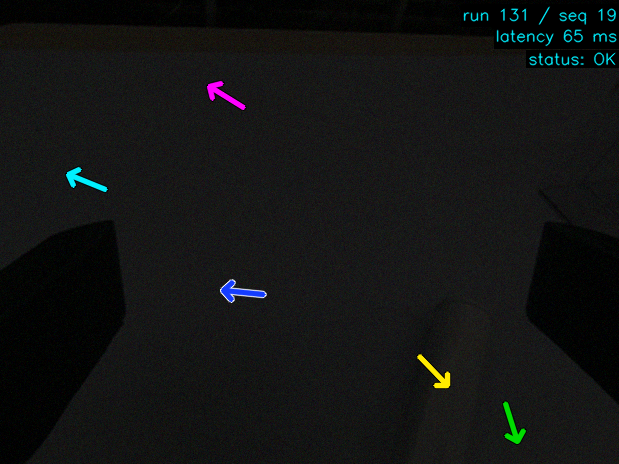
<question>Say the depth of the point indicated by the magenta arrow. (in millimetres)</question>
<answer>319 mm.</answer>
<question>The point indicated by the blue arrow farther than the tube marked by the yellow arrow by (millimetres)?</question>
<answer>37 mm.</answer>
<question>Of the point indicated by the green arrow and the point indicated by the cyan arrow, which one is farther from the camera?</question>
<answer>The point indicated by the cyan arrow.</answer>
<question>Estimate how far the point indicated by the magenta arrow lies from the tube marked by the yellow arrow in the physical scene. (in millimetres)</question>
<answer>266 mm.</answer>
